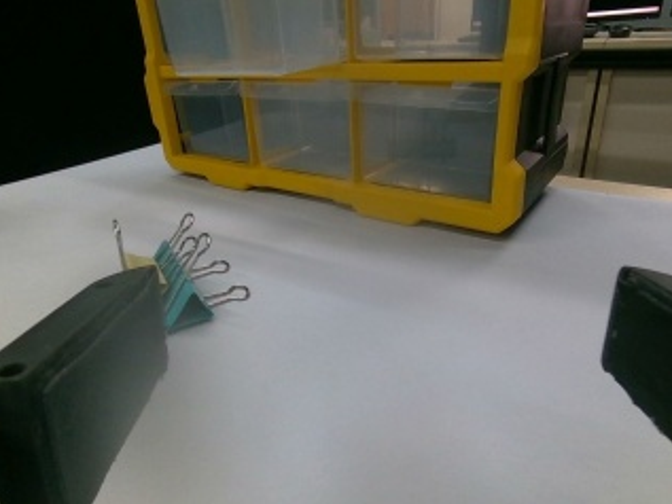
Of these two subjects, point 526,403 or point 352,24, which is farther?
point 352,24

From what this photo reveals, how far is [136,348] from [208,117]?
0.438m

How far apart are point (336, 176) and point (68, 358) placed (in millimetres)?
353

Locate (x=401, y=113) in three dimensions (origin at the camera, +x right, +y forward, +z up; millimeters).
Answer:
(49, 344, 104)

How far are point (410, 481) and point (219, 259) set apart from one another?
21.5 cm

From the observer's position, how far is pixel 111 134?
1.176 metres

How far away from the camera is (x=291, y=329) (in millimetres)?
250

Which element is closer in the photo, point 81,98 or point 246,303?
point 246,303

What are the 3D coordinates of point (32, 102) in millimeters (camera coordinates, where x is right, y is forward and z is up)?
(-681, 1033, 336)

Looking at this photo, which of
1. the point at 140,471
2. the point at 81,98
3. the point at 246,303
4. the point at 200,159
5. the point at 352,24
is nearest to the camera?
the point at 140,471

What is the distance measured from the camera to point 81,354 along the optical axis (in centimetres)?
6.3

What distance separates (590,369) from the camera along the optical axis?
207mm

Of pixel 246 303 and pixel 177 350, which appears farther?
pixel 246 303

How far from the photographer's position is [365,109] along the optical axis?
35.8cm

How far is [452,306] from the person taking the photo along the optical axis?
0.851 ft

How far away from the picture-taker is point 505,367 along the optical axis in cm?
21.2

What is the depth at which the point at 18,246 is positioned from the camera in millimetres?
373

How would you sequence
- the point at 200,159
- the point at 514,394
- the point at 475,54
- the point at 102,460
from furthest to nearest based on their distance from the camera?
the point at 200,159 → the point at 475,54 → the point at 514,394 → the point at 102,460

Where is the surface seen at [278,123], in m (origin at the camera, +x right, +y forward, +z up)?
(-0.052, 0.420, 0.117)

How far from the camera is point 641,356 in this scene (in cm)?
8.4

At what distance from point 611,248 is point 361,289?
174 millimetres

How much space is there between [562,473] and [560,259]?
17.1cm

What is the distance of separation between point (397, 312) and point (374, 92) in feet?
0.553
